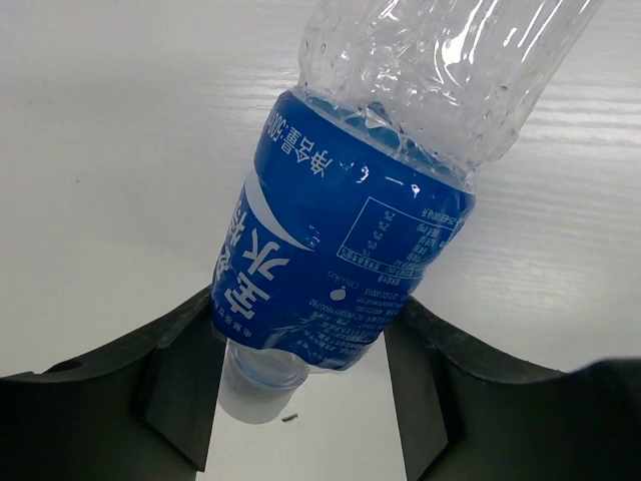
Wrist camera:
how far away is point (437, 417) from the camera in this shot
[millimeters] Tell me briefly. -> It's roughly 79 mm from the lens.
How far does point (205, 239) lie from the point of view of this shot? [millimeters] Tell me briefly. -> About 204 mm from the camera.
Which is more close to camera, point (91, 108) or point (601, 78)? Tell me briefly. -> The closer one is point (601, 78).
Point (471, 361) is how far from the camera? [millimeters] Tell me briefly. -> Estimated at 74 mm.
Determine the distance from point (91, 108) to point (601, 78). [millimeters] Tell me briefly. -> About 233 mm, straight-line.
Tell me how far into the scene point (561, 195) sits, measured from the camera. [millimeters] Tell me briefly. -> Depth: 175 mm.
